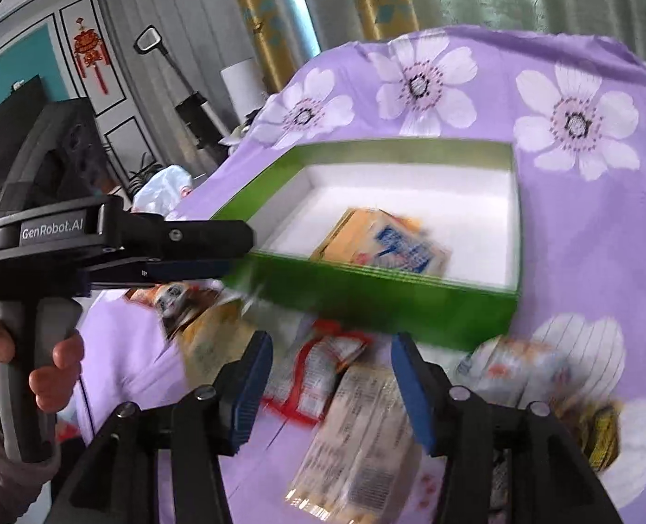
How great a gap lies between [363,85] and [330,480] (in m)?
0.631

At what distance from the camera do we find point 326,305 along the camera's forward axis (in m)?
0.207

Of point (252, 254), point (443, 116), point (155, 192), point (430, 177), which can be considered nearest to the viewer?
point (252, 254)

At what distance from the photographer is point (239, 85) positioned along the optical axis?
989mm

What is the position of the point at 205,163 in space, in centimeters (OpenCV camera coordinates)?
(-85.2, -71.4, 184.7)

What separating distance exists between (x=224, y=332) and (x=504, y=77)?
21.39 inches

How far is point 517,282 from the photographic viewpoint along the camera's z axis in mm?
115

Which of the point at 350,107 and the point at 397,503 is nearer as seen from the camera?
the point at 397,503

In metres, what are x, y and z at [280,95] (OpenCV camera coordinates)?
(-0.115, -0.436, 0.646)

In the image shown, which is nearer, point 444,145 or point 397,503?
point 397,503

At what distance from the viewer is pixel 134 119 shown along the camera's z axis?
69.32 inches

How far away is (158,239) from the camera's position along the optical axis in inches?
4.05

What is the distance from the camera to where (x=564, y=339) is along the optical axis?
13.9cm

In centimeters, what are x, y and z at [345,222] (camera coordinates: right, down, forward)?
(2.1, -3.7, 26.6)

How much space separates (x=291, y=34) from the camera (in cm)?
83.7

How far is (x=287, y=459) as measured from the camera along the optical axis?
14.8cm

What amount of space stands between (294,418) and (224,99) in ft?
5.308

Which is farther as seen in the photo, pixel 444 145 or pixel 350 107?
pixel 350 107

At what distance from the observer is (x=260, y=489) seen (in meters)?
0.133

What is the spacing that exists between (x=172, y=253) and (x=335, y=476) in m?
0.138

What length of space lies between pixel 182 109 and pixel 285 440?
4.698 feet

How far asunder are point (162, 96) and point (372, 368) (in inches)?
86.76

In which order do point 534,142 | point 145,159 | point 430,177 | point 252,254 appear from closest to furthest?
point 252,254 → point 430,177 → point 534,142 → point 145,159
